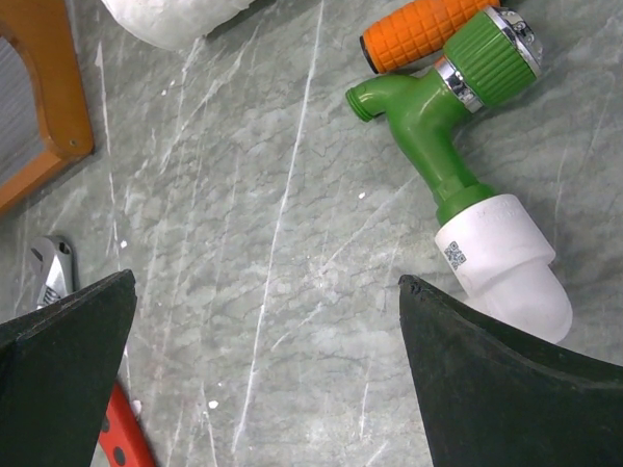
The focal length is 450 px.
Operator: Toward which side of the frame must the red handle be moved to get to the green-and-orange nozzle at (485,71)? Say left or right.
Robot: right
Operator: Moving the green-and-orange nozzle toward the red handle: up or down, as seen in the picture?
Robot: down
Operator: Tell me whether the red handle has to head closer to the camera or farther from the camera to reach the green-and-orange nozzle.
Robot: closer
